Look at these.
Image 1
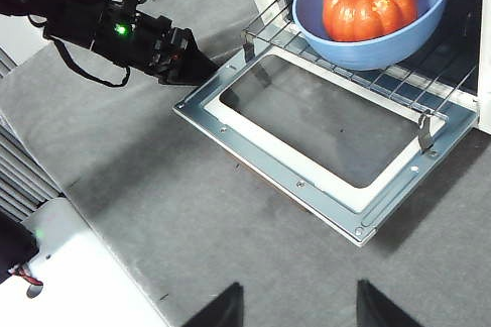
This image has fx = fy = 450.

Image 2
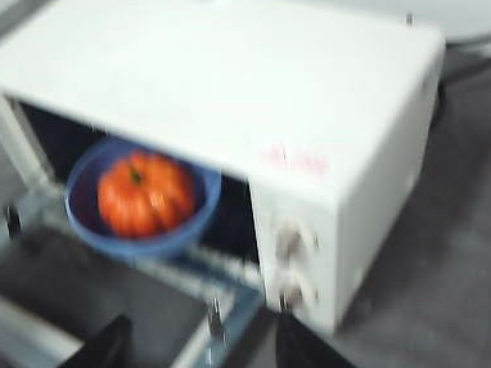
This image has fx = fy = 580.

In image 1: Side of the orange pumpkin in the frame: right.
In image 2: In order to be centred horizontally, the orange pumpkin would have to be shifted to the right.
